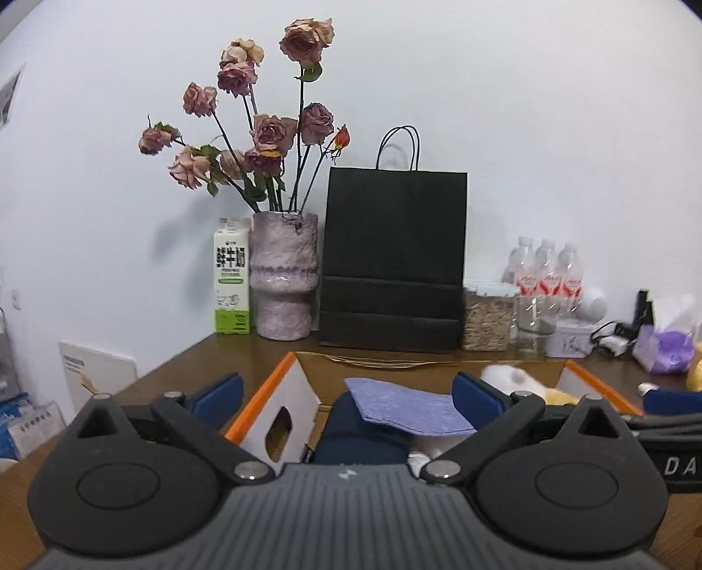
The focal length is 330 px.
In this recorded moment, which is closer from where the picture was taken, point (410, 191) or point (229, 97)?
point (410, 191)

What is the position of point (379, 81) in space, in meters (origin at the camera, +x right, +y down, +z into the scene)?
(0.069, -0.466, 0.612)

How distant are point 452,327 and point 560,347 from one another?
0.756ft

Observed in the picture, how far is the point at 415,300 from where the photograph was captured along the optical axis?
571mm

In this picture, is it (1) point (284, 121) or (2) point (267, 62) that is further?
(2) point (267, 62)

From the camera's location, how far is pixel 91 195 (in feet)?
2.391

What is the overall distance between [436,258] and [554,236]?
325mm

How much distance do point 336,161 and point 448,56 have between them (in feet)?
1.228

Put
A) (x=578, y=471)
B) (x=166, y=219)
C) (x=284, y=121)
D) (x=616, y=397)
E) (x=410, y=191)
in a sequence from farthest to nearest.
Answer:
1. (x=166, y=219)
2. (x=410, y=191)
3. (x=284, y=121)
4. (x=616, y=397)
5. (x=578, y=471)

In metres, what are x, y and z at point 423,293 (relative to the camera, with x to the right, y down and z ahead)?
(0.133, 0.000, 0.568)

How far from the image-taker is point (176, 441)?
0.237 ft

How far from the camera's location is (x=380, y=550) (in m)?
0.038

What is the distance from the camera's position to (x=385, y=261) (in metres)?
0.571

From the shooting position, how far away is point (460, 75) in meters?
0.588

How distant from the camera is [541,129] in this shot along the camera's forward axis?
0.587 meters

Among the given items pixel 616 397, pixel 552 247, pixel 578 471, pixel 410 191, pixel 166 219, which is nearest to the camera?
pixel 578 471

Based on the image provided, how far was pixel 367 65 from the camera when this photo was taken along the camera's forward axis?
0.607 metres

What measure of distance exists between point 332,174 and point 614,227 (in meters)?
0.687

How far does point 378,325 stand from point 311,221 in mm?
226

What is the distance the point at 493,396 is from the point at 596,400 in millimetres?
38

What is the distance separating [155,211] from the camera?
0.716m

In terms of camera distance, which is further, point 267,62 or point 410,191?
point 267,62

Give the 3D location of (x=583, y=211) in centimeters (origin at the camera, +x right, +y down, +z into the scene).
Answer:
(55.2, -19.2, 60.5)
